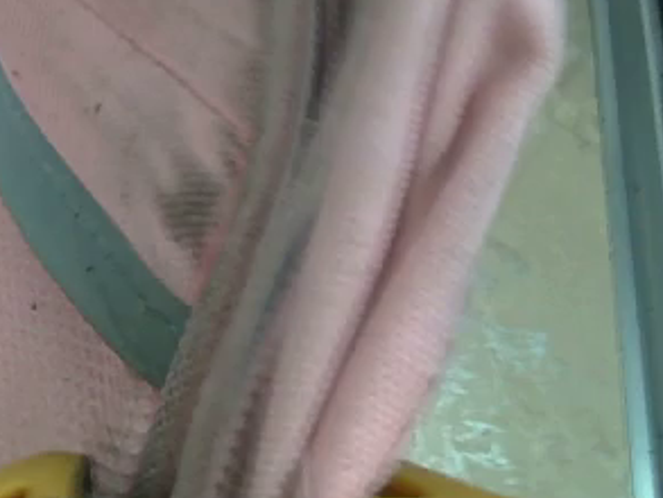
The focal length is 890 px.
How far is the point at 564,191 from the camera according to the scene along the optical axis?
356 mm

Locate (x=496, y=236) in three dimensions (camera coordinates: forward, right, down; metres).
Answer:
(0.329, 0.058, -0.005)

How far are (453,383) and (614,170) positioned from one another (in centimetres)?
13.4

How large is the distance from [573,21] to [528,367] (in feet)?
0.60

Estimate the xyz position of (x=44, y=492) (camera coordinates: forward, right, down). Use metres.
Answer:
(0.079, -0.026, 0.022)

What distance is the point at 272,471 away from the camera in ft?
0.23

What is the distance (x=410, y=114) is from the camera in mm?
77

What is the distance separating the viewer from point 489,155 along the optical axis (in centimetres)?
7.8

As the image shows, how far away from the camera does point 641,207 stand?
37.1cm

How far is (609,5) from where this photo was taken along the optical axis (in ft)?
1.42

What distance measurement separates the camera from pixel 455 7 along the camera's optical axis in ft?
0.27

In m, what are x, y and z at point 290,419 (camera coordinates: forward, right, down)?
(0.071, -0.003, 0.013)

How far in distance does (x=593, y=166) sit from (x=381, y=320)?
0.32 metres

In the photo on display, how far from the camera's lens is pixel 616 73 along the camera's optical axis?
0.41 meters

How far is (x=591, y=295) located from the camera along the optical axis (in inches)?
13.21
